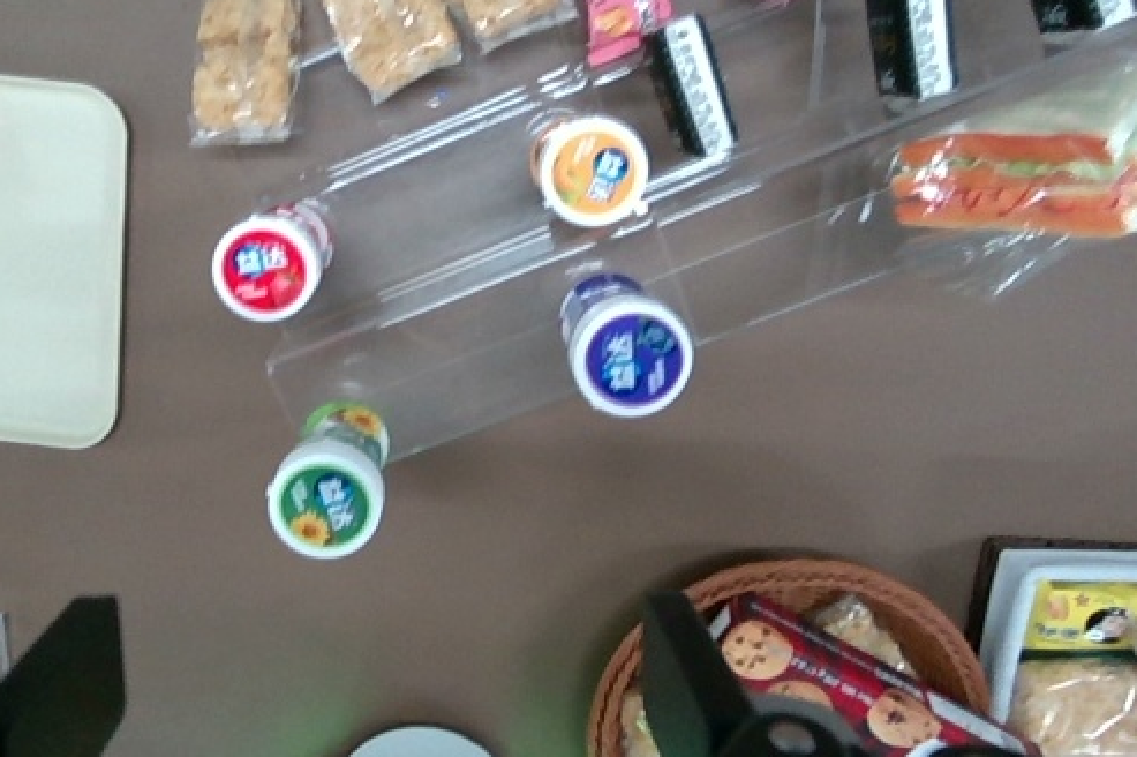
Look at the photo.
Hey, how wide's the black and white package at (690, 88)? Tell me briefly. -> 3.2 cm
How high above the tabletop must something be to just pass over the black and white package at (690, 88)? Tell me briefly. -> Its top is 14.4 cm up.
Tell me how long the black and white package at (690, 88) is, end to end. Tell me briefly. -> I'd put the black and white package at (690, 88) at 7.3 cm.
